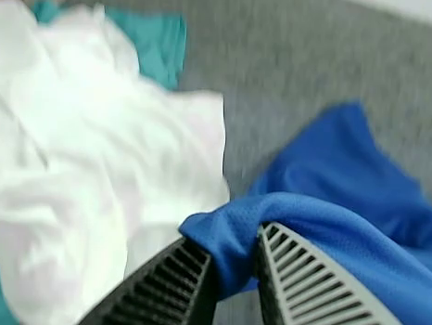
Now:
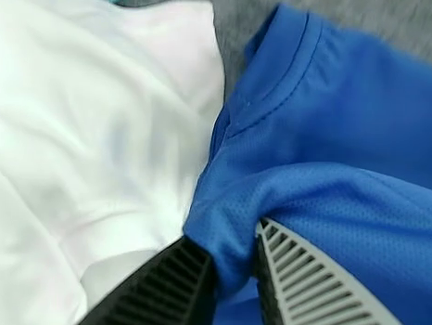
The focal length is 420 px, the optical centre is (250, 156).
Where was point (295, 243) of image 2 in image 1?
on the gripper
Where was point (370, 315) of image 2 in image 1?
on the gripper
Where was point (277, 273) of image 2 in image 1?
on the gripper
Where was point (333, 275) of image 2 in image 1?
on the gripper
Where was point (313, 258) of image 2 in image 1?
on the gripper
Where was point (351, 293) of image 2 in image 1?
on the gripper
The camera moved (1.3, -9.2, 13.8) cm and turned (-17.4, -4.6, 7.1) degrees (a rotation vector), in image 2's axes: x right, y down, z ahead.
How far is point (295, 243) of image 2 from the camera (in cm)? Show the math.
In image 1: it moves with the camera, so can't triangulate
Depth ≈ 11.3 cm
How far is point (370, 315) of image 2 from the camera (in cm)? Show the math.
In image 1: it moves with the camera, so can't triangulate
Depth ≈ 8.5 cm
